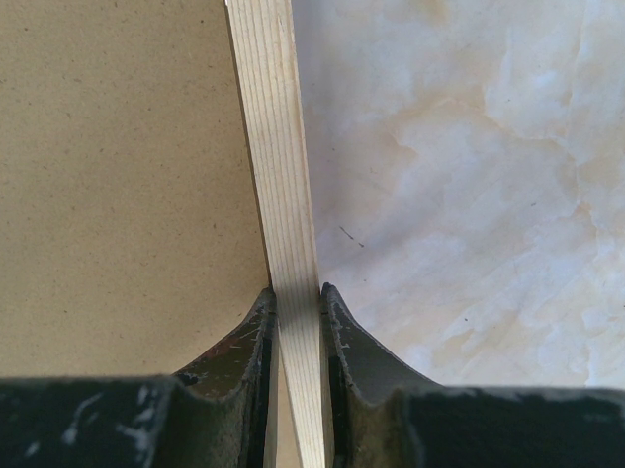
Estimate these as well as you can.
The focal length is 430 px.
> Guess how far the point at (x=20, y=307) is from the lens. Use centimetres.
14.6 cm
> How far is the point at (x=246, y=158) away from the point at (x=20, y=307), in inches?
3.7 in
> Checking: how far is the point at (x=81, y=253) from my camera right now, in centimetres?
13.9 cm
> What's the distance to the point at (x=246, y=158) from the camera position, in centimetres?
13.2 cm
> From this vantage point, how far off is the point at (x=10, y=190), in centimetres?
12.7 cm
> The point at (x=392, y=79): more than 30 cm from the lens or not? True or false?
false
